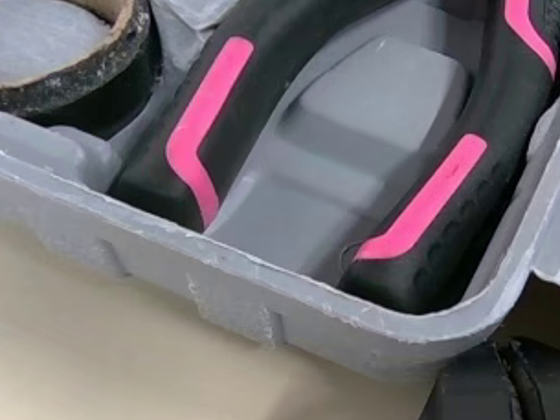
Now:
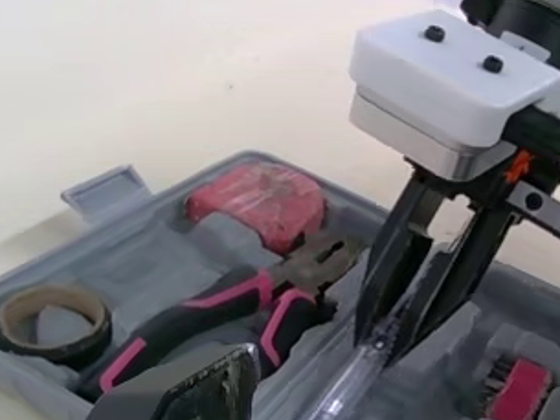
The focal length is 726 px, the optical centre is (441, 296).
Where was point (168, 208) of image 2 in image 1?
out of view
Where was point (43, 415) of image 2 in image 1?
[44, 255]
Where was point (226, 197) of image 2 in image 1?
out of view
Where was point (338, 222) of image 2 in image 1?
out of view
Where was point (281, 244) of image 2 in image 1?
out of view
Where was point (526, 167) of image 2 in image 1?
out of view
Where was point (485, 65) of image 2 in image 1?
out of view
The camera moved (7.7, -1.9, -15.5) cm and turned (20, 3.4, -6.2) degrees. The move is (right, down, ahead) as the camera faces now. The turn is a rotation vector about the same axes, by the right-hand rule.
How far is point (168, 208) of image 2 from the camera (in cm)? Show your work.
Same point in image 1: out of view, so can't triangulate
Depth by eye ≈ 34.3 cm
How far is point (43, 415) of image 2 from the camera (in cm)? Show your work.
Same point in image 1: (44, 255)
Lens distortion: too large to triangulate
Depth by eye ≈ 24.6 cm
